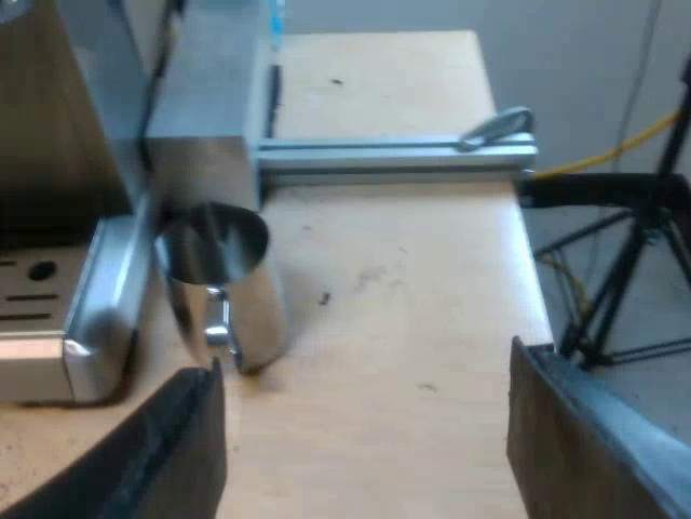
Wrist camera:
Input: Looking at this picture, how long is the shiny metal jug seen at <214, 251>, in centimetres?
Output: 11.6
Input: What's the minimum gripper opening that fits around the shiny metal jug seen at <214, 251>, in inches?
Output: 2.6
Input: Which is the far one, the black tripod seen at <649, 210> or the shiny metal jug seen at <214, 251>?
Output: black tripod
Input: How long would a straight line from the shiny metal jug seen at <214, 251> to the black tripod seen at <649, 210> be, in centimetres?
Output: 81.4
